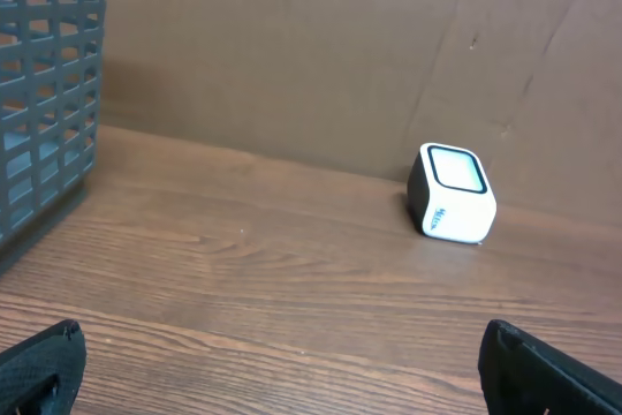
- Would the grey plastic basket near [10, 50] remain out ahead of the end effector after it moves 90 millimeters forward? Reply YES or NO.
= YES
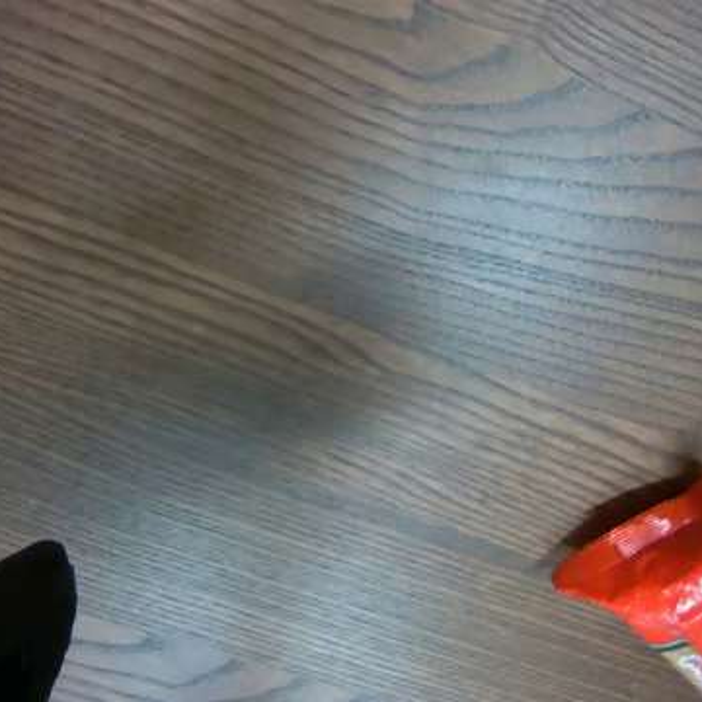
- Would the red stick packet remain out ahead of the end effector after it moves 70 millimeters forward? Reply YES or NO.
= YES
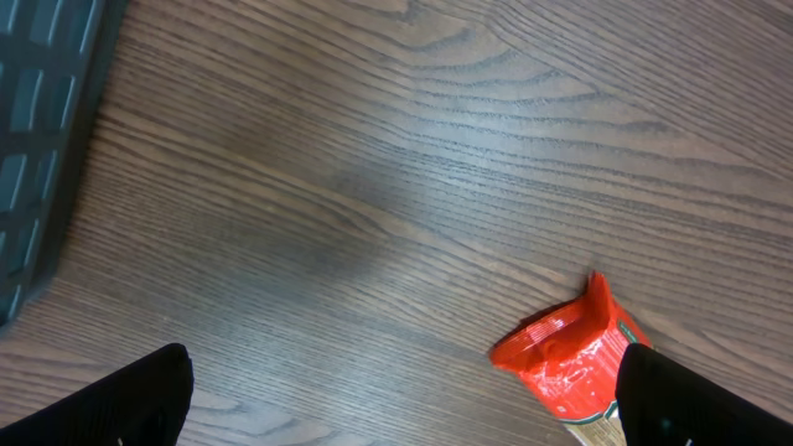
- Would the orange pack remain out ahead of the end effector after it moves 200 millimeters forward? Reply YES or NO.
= NO
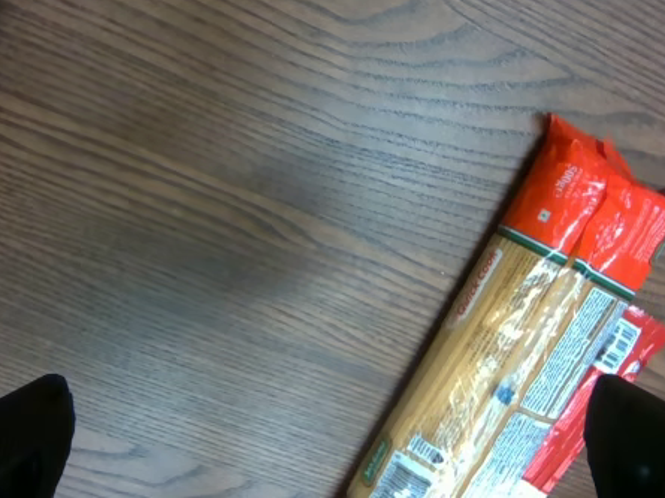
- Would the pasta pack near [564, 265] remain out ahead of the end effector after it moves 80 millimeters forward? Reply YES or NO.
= YES
